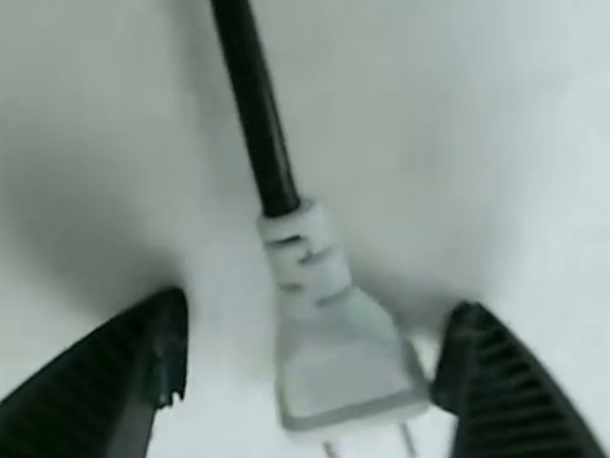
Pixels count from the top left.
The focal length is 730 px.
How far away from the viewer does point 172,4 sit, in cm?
10.4
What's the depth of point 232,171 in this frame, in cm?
11.9
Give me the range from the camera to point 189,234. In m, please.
0.123
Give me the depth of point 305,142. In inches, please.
4.6
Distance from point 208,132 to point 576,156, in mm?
61
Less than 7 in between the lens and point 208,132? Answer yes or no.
yes
